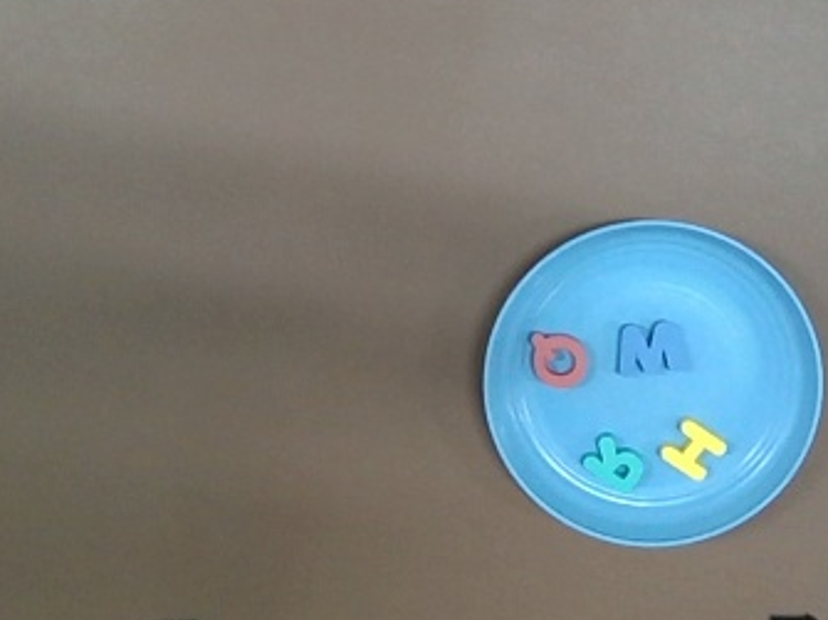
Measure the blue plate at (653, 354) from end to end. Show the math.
True size ≈ 19.8 cm
Edge pixels: (483, 382), (821, 382)
Apparent size = 821 - 483 = 338 px
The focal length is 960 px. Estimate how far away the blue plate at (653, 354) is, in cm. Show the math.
Depth = focal length × true size / apparent size = 960 × 19.8 / 338 = 56.2 cm
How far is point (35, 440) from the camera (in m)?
0.618
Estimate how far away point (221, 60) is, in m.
0.566
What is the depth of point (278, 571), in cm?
62.1
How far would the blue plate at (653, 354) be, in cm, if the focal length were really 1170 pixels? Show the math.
Depth = focal length × true size / apparent size = 1170 × 19.8 / 338 = 68.5 cm
